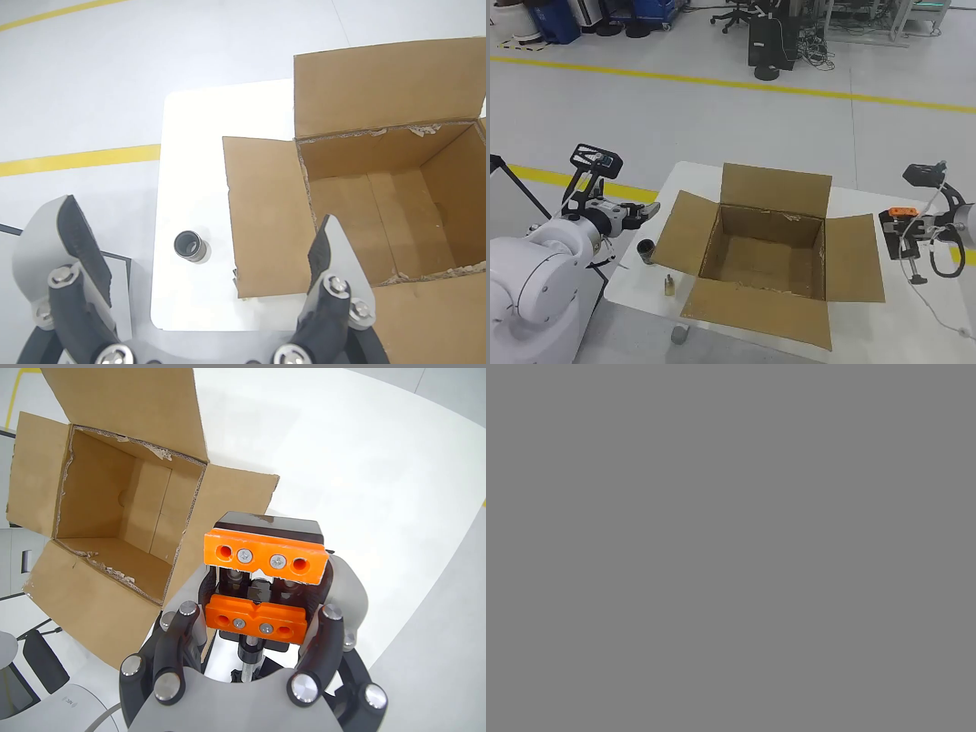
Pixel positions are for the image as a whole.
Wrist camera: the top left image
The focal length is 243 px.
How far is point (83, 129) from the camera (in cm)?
143.2
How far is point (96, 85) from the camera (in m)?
1.545
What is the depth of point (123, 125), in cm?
141.0
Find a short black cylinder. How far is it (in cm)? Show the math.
Pixel: (192, 246)
Opposite edges: (180, 256), (199, 237)
Apparent size = √((199 - 180)² + (256 - 237)²) = 27 px
Physical size ≈ 4.9 cm
Distance from the camera = focal length × physical size / apparent size = 243 × 4.9 / 27 = 44.1 cm
